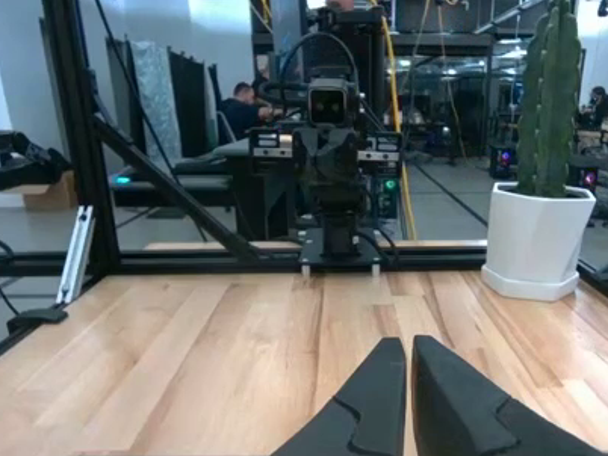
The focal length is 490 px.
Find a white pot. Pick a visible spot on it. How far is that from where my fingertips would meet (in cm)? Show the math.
Where the fingertips would meet: at (409, 356), depth: about 10.9 cm
White pot: at (536, 230), depth: about 62.3 cm
Ahead = object depth - fingertip depth = 62.3 - 10.9 = 51.4 cm
Right of the fingertips: about 21.1 cm
Down from the fingertips: about -7.3 cm
Distance = sqrt(ahead^2 + right^2 + down^2) = sqrt(51.4^2 + 21.1^2 + (-7.3)^2) = 56.0 cm
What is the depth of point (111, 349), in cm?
52.4
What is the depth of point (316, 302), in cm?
65.1
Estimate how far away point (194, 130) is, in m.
5.723
